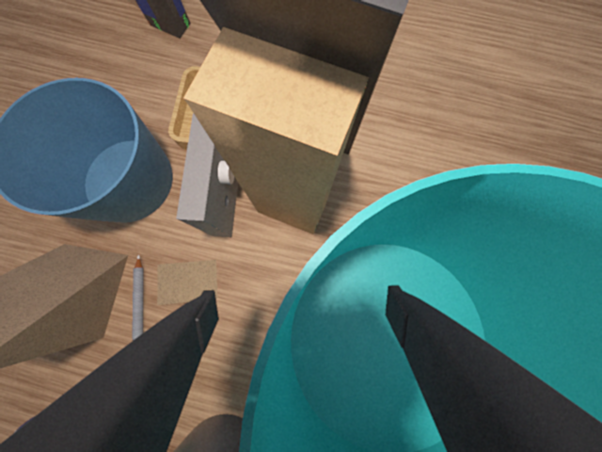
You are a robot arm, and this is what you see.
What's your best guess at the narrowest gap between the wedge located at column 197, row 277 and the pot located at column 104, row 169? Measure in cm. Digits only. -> 6
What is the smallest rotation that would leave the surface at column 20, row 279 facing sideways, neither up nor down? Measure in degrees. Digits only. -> 35
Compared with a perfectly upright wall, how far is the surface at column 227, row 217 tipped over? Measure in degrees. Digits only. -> 0
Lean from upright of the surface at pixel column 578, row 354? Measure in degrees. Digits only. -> 2
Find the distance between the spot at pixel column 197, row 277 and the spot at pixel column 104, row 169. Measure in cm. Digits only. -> 17
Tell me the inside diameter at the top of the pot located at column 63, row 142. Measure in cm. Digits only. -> 12
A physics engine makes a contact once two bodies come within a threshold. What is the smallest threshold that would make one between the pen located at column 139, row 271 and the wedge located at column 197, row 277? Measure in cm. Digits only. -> 2
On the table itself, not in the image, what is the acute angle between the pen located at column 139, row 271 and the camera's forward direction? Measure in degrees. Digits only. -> 7
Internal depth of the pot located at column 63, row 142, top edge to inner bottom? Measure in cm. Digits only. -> 8
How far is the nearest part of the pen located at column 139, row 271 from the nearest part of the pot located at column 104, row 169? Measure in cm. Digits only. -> 4
